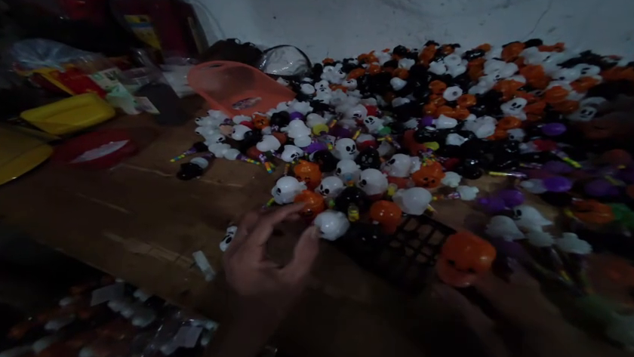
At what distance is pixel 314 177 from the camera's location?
308 millimetres

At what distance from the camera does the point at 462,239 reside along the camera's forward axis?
0.19 m

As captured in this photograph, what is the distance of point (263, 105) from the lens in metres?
0.71

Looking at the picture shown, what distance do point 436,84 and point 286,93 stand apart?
1.377 ft

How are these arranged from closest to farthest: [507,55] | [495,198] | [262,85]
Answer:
[495,198], [507,55], [262,85]

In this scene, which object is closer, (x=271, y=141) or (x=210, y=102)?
(x=271, y=141)

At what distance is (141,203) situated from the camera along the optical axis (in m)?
0.43

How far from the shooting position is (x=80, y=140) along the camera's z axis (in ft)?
1.90

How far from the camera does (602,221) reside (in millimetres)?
315

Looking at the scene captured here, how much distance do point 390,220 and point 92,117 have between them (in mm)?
774

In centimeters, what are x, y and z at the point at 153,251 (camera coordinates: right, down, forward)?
(-22.8, 13.3, 36.6)

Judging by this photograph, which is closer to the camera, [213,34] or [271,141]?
[271,141]

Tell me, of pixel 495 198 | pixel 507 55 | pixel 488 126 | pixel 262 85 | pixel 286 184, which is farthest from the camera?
pixel 262 85

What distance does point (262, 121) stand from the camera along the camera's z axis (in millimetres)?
500

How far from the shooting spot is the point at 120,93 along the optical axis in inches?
25.26

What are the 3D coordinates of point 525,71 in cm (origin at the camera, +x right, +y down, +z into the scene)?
(44.5, -30.0, 45.0)

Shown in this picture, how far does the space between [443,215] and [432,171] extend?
119 millimetres

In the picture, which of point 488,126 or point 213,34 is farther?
point 213,34

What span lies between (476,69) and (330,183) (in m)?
0.53

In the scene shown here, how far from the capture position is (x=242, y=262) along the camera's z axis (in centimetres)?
20.9

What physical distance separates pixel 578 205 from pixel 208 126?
2.296ft

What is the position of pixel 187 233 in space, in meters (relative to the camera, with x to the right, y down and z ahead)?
(-0.195, 0.108, 0.386)

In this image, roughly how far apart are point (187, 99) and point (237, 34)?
43.5 centimetres
